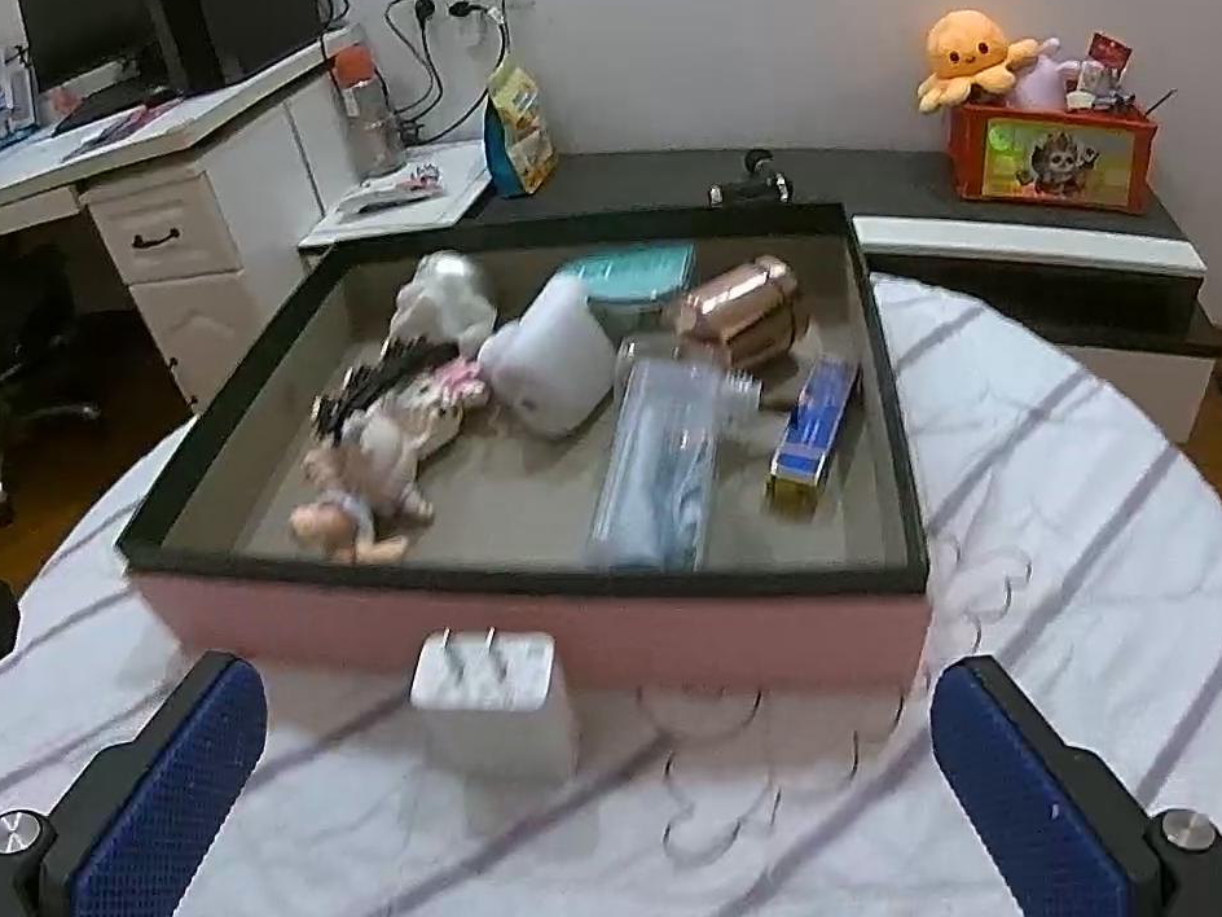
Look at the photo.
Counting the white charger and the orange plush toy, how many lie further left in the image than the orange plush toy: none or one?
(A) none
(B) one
B
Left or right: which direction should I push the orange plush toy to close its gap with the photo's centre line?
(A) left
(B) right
A
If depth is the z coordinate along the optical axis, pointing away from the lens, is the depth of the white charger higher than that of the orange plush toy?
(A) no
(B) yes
A
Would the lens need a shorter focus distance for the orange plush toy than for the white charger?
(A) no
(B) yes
A
